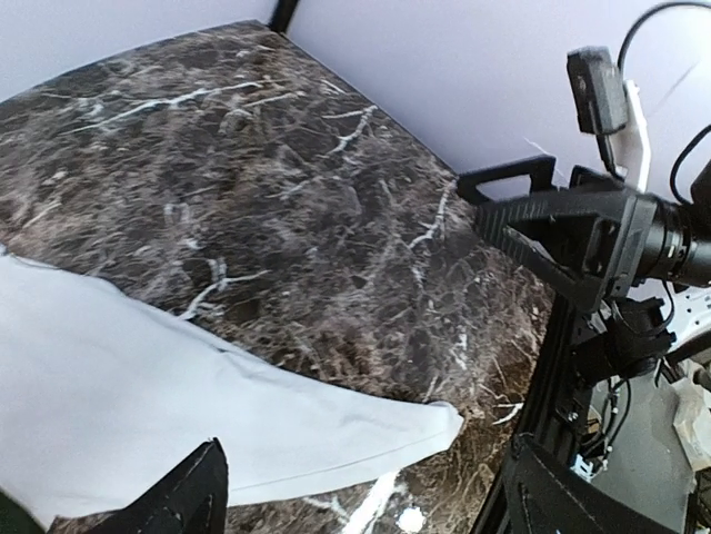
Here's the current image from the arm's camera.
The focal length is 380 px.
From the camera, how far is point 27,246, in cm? about 25.4cm
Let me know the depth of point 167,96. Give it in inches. about 16.1in
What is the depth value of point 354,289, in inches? about 15.0in
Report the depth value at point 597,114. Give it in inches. about 7.0in
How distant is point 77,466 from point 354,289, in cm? about 29.6cm
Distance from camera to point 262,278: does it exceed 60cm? no
